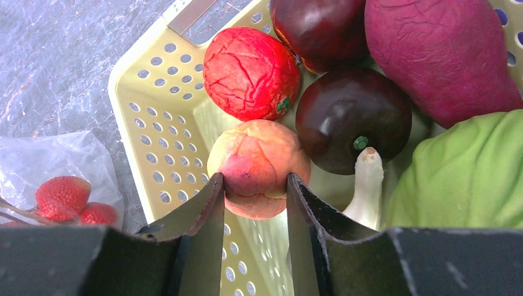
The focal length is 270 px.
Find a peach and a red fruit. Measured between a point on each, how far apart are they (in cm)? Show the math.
Peach: at (256, 154), depth: about 14.1 cm
Red fruit: at (251, 71), depth: about 16.5 cm
Offset across the image: about 5.1 cm
Depth offset = 16.5 - 14.1 = 2.4 cm
Straight-line distance = sqrt(offset across the image^2 + depth offset^2) = sqrt(5.1^2 + 2.4^2) = 5.6 cm
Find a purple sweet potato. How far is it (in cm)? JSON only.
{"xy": [436, 38], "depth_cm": 10.6}
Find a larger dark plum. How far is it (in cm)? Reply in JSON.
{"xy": [353, 112], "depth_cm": 13.3}
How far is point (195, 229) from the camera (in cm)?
7.3
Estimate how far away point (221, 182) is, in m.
0.128
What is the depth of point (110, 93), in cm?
18.7
